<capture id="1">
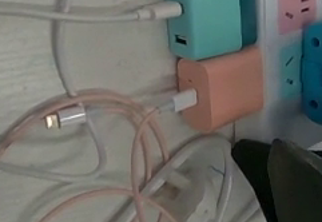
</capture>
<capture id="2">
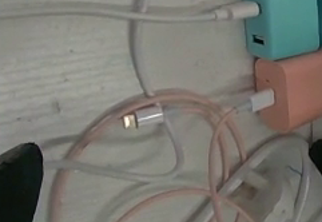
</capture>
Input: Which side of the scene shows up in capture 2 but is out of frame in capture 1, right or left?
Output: left
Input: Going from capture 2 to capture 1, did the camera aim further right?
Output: yes
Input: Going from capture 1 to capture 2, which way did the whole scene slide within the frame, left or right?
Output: right
